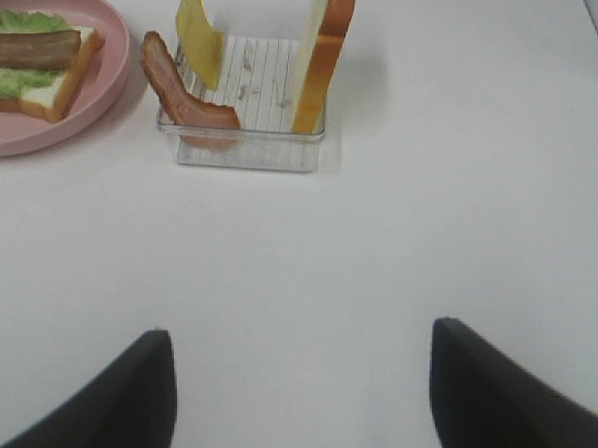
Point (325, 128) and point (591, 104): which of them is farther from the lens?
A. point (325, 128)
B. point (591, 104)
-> B
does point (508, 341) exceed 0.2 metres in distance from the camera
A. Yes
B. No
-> A
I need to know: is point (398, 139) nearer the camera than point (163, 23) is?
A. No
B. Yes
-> B
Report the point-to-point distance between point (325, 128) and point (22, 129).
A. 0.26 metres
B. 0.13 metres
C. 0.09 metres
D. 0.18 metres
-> A
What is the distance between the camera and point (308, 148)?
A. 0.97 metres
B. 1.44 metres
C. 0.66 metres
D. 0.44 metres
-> D
